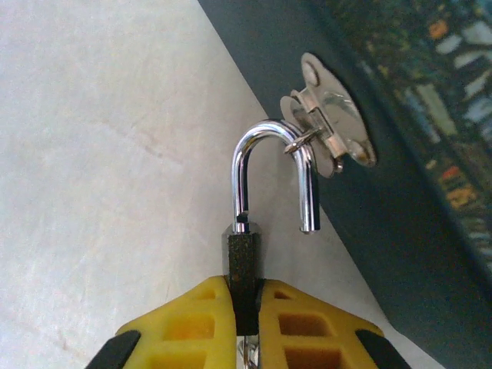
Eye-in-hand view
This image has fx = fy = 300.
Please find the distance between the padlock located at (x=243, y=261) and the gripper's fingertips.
17 mm
